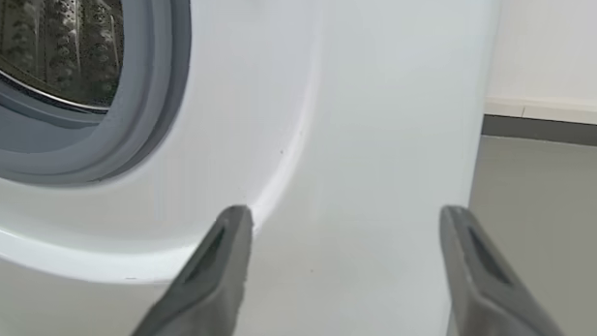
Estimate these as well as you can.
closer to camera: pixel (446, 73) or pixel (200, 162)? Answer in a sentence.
Pixel (446, 73) is closer to the camera.
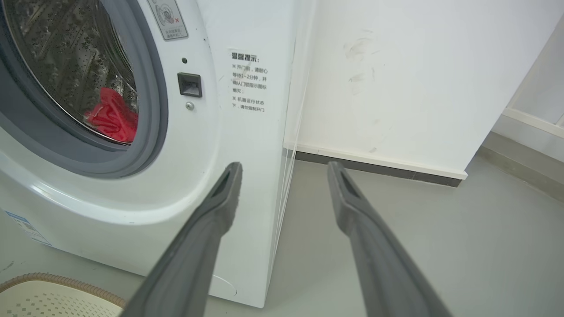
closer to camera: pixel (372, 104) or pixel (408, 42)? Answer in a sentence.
Pixel (408, 42) is closer to the camera.
